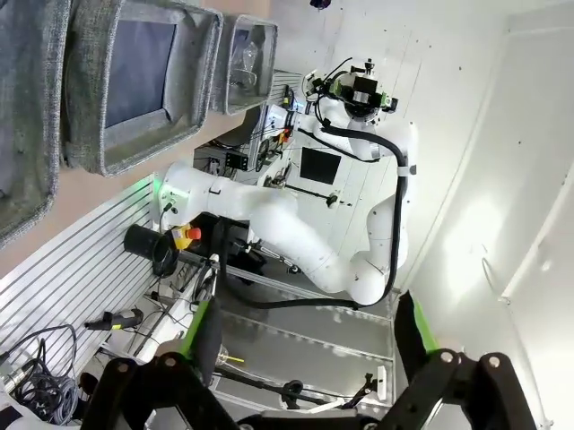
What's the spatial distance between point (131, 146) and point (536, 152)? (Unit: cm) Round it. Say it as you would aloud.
two hundred fifty-three centimetres
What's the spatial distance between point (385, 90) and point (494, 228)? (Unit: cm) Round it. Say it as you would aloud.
one hundred seventy-eight centimetres
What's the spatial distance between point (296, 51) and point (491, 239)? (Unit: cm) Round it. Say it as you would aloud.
two hundred sixty-three centimetres
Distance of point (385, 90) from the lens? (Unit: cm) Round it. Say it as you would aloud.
three hundred eleven centimetres
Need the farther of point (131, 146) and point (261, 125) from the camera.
point (261, 125)
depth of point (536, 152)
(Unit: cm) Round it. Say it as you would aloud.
one hundred eighty-eight centimetres
